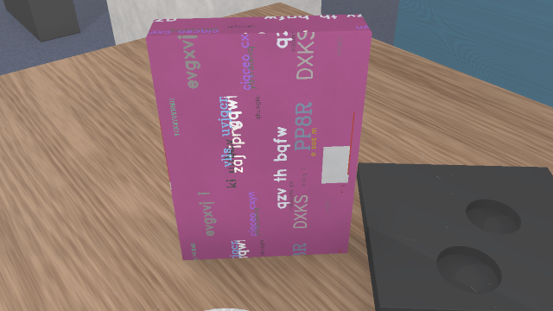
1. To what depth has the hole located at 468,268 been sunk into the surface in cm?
0.7
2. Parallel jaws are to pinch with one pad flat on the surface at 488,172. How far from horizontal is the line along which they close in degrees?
90
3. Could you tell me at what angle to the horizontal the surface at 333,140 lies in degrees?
90
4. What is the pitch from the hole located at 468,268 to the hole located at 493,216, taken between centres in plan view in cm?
5.4
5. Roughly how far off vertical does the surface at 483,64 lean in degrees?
0
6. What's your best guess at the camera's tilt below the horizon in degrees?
35
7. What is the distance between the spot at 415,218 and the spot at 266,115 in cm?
13.2
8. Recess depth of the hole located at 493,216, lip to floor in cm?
0.8
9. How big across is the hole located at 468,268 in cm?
3.6
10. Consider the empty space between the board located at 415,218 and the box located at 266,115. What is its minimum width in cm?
1.3
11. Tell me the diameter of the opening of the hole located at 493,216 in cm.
3.4
